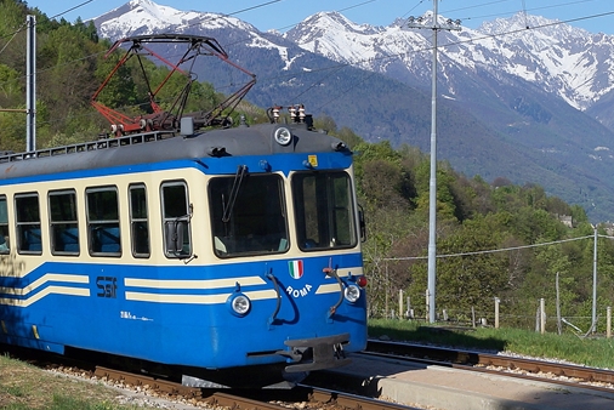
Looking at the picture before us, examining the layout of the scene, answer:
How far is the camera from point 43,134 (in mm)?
63948

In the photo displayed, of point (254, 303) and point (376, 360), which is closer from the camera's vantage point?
point (254, 303)

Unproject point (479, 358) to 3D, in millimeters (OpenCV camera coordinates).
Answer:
(2946, 2605, 18503)

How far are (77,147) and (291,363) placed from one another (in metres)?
4.61

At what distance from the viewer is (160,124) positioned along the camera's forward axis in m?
15.1

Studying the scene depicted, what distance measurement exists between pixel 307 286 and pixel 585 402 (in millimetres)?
3769

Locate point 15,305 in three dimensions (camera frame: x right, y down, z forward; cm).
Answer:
(-447, 152, 1648)

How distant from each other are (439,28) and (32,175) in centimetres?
2350

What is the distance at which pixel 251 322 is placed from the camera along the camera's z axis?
12828 mm

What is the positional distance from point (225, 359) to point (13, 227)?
5.12 m

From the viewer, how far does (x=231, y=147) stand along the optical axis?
12910mm

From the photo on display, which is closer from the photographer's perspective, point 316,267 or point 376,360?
point 316,267

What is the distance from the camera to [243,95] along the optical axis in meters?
15.5

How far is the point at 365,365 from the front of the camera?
677 inches

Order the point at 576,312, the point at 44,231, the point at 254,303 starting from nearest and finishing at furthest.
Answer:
the point at 254,303
the point at 44,231
the point at 576,312

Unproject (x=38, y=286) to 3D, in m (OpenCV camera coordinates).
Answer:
(-3.95, 1.20, 15.81)

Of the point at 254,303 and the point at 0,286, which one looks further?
the point at 0,286

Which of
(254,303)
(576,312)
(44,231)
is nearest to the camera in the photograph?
(254,303)

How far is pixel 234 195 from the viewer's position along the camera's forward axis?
1278 centimetres

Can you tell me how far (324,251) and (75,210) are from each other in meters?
3.66

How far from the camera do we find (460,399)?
13595 mm

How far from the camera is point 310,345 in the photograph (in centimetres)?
1329

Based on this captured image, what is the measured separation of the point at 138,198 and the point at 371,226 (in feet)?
211
